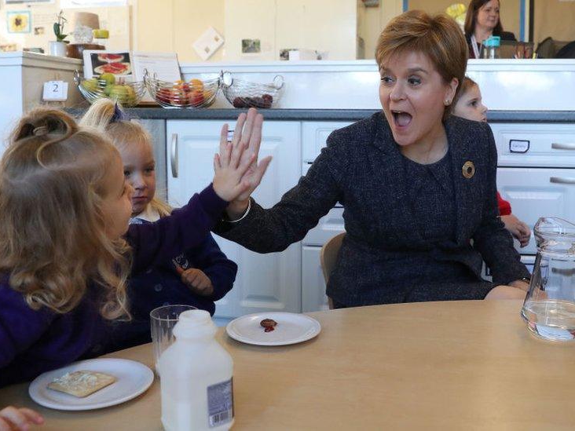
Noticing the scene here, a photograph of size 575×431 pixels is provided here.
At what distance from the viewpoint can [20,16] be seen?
675 cm

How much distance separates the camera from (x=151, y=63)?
2.99 metres

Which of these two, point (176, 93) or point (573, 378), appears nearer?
point (573, 378)

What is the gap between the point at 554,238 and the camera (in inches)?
39.3

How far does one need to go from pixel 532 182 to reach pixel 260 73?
1.22m

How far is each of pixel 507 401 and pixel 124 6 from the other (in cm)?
624

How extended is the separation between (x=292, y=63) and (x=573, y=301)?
7.05ft

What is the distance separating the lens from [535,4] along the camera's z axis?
19.8ft

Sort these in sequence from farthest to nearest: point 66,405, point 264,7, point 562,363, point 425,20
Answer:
1. point 264,7
2. point 425,20
3. point 562,363
4. point 66,405

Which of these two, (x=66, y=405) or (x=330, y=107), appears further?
(x=330, y=107)

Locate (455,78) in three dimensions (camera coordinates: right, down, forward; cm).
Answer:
(40, -32, 165)

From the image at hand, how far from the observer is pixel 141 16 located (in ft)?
20.9

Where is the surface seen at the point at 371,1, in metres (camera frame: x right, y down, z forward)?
(0.74, -1.88, 6.09)

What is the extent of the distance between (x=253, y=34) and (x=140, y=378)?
4925mm

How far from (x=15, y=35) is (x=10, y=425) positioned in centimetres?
687

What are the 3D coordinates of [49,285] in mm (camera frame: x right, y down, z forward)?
(-303, 89, 874)

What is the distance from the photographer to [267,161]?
47.8 inches

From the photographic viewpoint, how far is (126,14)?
6.37 m

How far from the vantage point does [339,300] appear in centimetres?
160

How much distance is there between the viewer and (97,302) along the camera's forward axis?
97cm

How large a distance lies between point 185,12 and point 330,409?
6018 mm

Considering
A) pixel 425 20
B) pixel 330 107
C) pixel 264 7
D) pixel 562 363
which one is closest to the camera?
pixel 562 363

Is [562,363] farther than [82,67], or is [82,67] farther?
[82,67]
